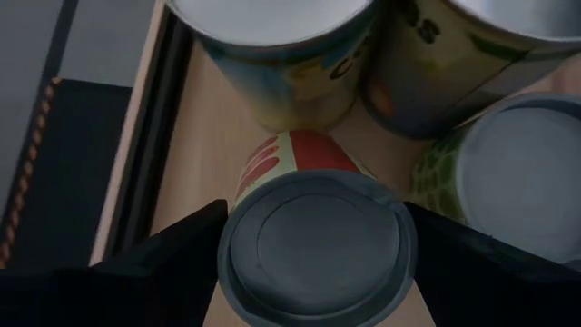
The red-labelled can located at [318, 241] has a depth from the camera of nine centimetres.
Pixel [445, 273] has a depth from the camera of eight centimetres.
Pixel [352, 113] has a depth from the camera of eighteen centimetres.
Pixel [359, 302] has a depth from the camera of ten centimetres.
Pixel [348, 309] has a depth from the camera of ten centimetres.
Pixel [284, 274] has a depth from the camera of ten centimetres.
